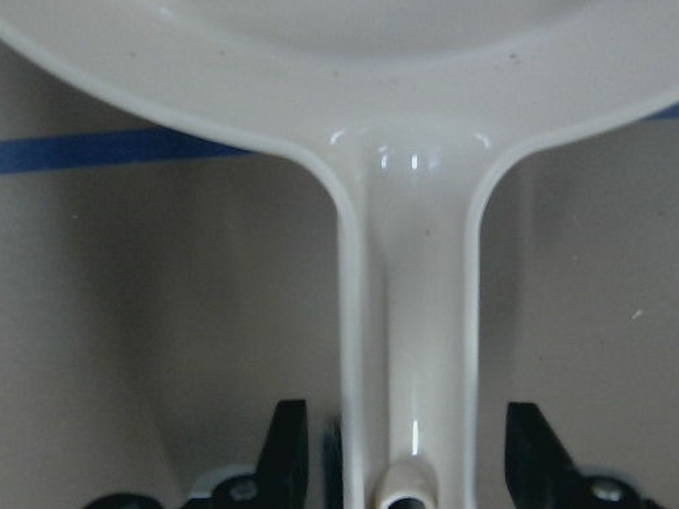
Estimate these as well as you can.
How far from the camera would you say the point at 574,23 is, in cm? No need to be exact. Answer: ~16 centimeters
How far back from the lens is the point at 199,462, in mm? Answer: ~225 millimeters
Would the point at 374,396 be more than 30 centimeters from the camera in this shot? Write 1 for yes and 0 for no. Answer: 0
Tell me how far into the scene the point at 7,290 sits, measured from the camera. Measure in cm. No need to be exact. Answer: ~20 centimeters
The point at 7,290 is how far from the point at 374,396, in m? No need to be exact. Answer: ~0.13 meters
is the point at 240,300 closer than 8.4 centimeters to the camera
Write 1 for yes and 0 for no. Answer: 0
